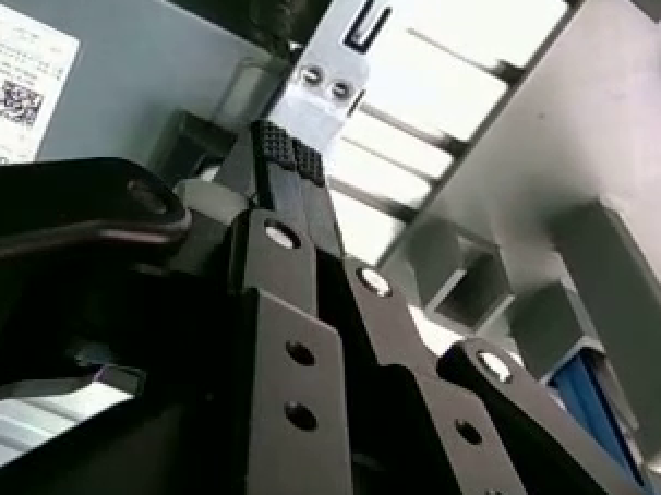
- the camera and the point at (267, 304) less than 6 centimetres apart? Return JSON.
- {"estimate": false}
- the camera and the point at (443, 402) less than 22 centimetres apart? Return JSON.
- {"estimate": true}
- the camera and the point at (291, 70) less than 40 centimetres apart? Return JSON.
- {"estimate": true}
